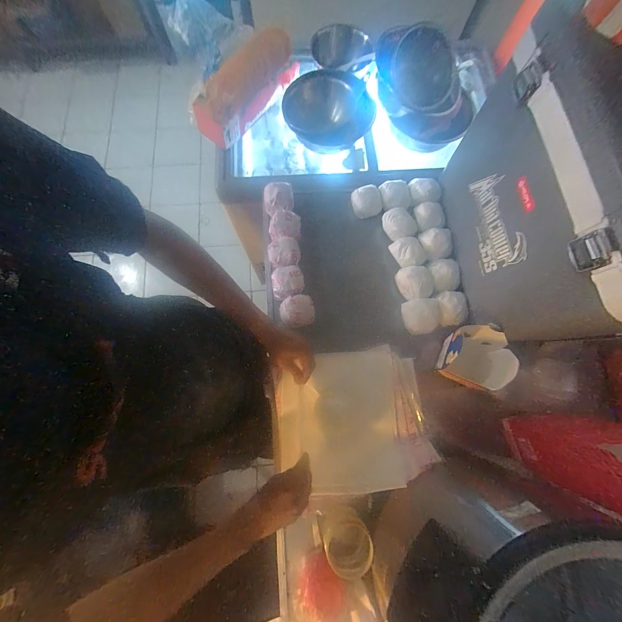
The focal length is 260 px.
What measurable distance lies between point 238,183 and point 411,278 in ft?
1.79

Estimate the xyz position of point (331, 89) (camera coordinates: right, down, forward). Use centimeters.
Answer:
(5.7, -60.9, 72.3)

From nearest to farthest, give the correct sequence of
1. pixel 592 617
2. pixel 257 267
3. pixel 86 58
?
1. pixel 592 617
2. pixel 257 267
3. pixel 86 58

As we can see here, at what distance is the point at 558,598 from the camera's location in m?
0.45

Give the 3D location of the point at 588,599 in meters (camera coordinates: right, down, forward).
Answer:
(0.454, 0.471, 0.429)

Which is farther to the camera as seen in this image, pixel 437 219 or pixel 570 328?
pixel 437 219

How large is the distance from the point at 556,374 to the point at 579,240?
1.164ft

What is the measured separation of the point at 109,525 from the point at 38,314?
27.14 inches

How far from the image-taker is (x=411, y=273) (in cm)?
65.6

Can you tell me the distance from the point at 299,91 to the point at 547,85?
560mm

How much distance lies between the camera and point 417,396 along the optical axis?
0.59 m

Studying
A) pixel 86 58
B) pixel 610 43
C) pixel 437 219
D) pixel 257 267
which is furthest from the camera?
pixel 86 58

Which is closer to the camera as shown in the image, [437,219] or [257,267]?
[437,219]

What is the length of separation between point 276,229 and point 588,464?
78.9 cm

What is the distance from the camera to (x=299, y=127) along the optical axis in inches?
27.89

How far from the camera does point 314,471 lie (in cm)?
54.8

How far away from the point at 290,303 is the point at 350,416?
0.28 meters

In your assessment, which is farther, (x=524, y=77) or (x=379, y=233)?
(x=379, y=233)

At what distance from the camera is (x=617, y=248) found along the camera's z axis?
32.4 centimetres

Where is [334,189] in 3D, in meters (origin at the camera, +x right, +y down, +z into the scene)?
(0.067, -0.349, 0.757)

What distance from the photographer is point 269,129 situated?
941mm

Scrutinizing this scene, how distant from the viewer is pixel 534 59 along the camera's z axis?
0.41 metres

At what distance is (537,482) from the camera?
0.49 m
